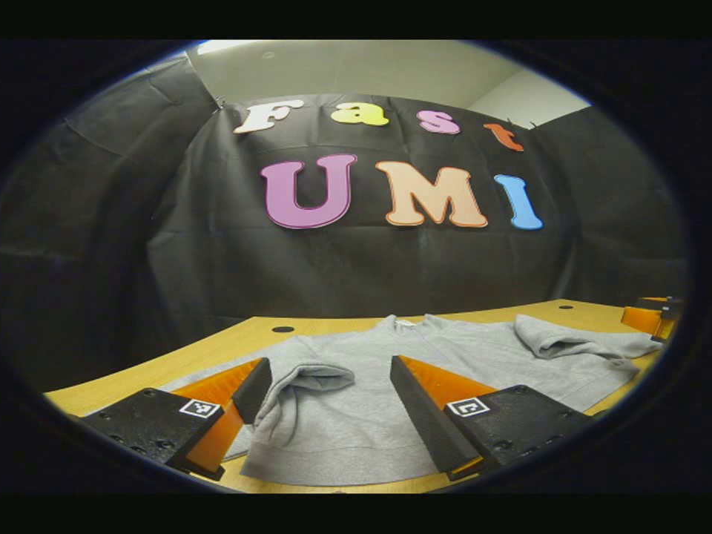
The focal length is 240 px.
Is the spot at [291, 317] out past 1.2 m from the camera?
no
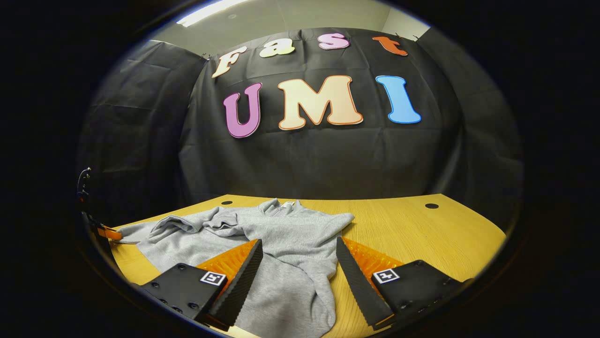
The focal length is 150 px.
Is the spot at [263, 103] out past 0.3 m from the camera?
yes
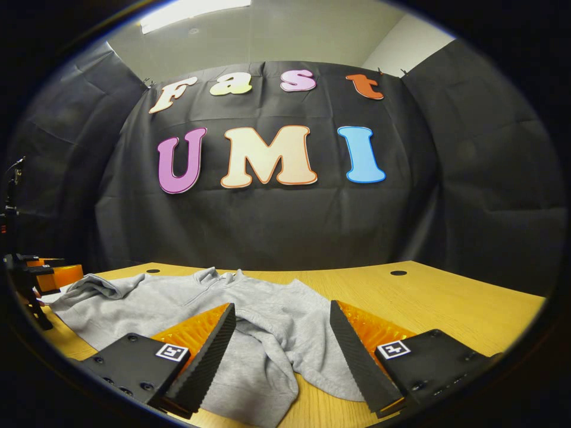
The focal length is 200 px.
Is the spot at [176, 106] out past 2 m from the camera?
no
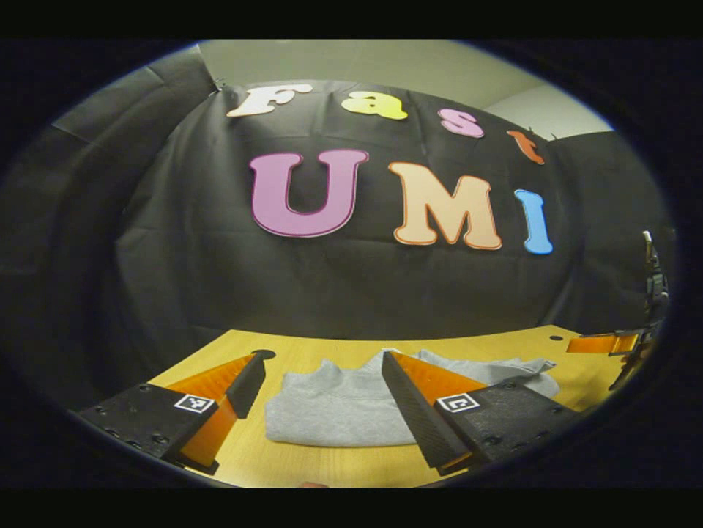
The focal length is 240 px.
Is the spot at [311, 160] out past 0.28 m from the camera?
yes
